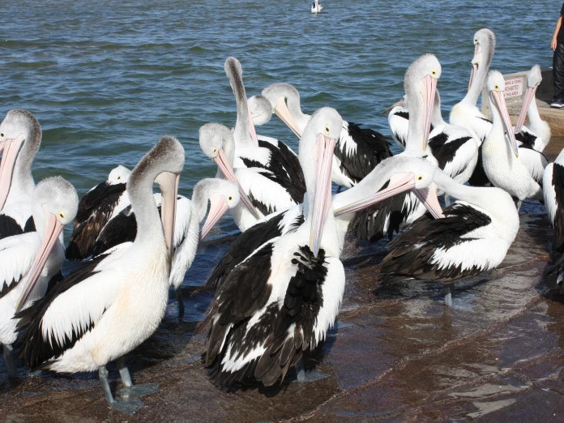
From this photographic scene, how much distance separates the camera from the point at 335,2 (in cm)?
2249

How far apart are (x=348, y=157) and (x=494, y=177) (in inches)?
51.4

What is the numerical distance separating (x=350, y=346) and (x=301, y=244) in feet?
2.19

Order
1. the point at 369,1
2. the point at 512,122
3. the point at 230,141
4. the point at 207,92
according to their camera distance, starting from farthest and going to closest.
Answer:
the point at 369,1
the point at 207,92
the point at 512,122
the point at 230,141

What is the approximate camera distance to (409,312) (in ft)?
15.2

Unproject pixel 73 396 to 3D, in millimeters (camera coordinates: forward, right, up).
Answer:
(3752, -1060, -941)

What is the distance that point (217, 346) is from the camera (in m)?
3.60

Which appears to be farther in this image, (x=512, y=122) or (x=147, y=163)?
(x=512, y=122)

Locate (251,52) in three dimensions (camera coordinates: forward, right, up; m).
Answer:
(14.78, -0.61, 3.20)

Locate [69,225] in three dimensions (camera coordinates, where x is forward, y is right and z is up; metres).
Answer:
(6.94, -2.00, -0.13)

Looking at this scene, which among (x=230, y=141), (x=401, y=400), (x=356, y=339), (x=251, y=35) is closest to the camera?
(x=401, y=400)

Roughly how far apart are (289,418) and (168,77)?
10.2 m

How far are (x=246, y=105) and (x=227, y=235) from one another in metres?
1.22

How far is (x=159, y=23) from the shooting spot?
17.7m

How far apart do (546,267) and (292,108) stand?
3.18m

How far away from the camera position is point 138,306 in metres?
3.61

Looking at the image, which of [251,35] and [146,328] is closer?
[146,328]

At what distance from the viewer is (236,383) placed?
3780 mm

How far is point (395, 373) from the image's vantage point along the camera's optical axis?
3.84 meters

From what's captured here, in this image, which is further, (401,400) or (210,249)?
(210,249)

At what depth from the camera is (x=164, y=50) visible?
48.4 feet

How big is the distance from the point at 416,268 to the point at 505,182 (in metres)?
2.20

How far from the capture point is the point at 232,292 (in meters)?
3.73
